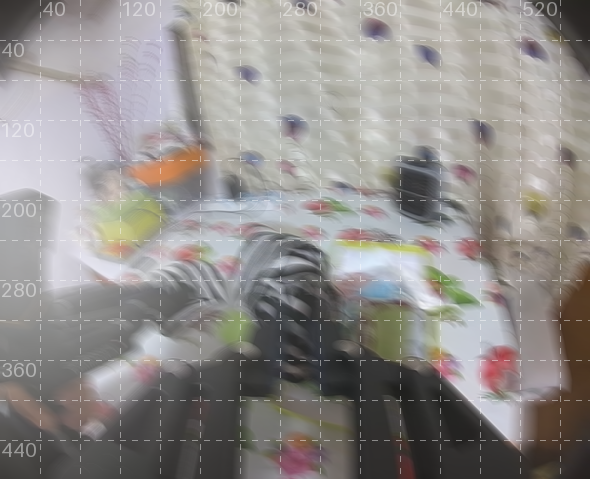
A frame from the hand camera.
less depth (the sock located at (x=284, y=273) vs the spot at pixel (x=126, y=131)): the sock located at (x=284, y=273)
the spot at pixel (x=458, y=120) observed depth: 38.9 cm
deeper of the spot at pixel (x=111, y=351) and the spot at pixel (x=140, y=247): the spot at pixel (x=140, y=247)
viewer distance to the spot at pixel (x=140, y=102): 62.9 cm
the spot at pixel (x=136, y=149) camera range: 61.5 cm
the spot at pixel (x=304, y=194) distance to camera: 66.7 cm
